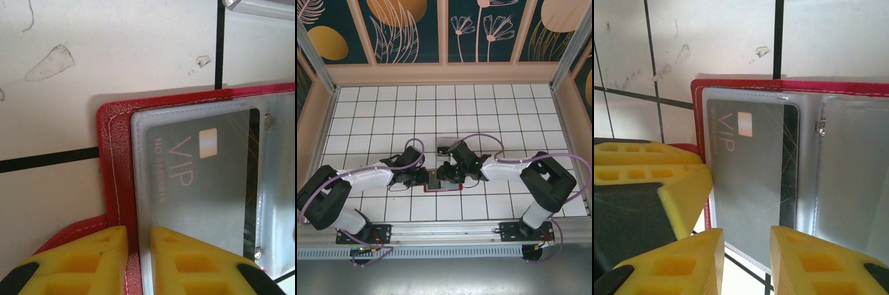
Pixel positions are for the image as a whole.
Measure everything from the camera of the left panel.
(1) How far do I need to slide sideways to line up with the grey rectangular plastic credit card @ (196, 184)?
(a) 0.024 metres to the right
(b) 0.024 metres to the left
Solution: a
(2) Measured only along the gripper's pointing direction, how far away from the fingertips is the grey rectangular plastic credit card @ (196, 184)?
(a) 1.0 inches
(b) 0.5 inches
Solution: b
